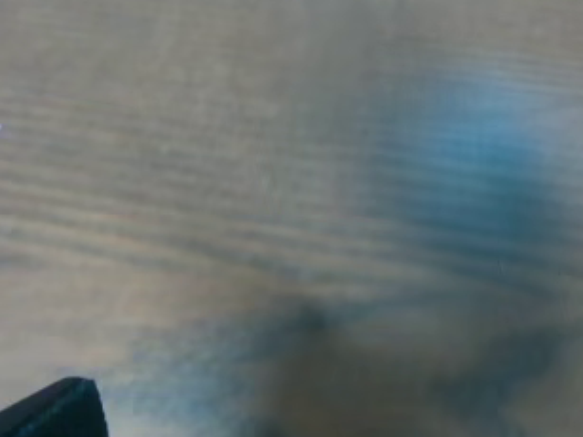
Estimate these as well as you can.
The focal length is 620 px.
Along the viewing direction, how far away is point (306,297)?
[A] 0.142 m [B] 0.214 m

B

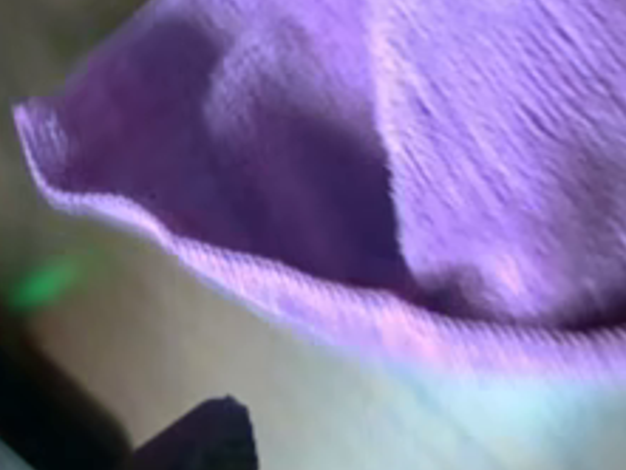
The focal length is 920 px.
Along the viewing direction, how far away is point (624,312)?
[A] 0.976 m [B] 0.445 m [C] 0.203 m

C

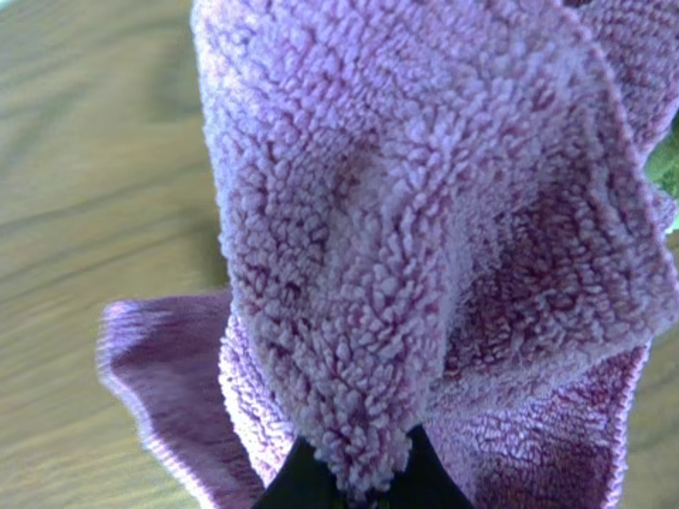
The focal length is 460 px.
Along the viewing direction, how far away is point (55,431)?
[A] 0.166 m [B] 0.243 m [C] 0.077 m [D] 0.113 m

B

